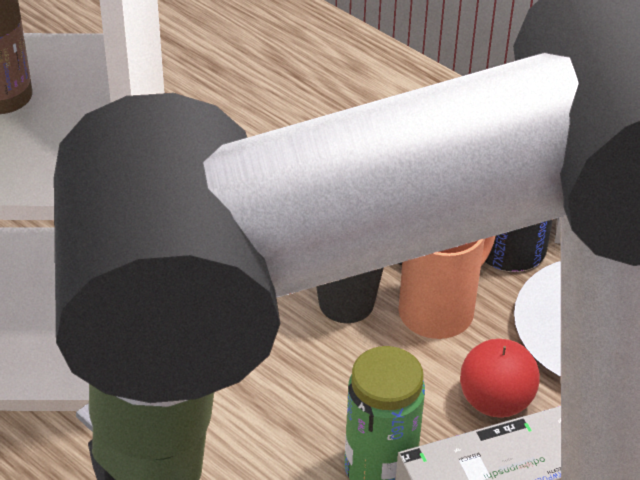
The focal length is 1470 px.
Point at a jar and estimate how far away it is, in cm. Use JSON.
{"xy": [382, 412], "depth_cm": 119.2}
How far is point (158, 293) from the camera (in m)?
0.591
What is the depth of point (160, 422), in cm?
69.0
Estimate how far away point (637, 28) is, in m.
0.609
